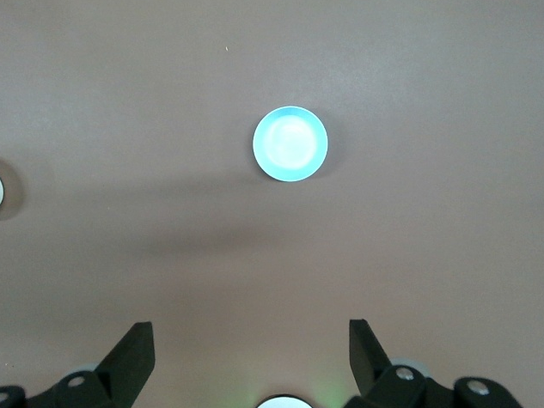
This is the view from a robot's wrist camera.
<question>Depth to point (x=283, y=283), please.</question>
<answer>Approx. 62.9 centimeters</answer>
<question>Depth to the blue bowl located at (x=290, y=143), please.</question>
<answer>Approx. 56.2 centimeters</answer>
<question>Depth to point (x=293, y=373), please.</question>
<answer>Approx. 67.2 centimeters</answer>
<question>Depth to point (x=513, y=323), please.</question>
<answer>Approx. 62.5 centimeters</answer>
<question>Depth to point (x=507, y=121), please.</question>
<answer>Approx. 54.2 centimeters</answer>
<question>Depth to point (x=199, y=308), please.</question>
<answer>Approx. 65.1 centimeters</answer>
